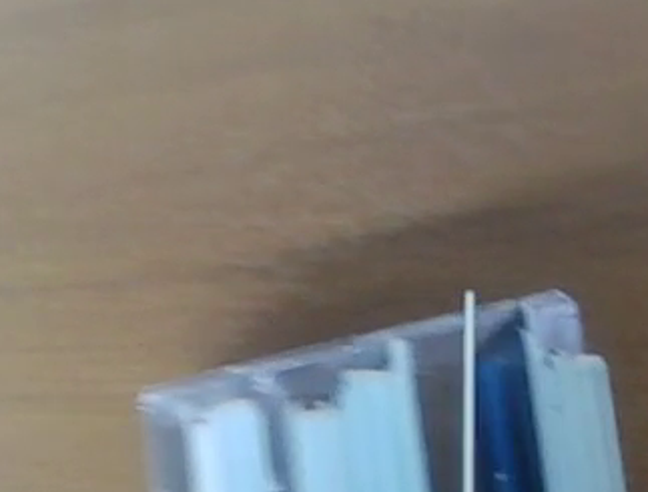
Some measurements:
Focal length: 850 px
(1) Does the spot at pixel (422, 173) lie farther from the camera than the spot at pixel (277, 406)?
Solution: Yes
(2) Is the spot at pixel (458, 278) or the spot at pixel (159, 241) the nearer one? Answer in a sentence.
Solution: The spot at pixel (458, 278) is closest.
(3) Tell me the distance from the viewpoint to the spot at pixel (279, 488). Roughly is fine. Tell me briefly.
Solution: 16 cm or so.
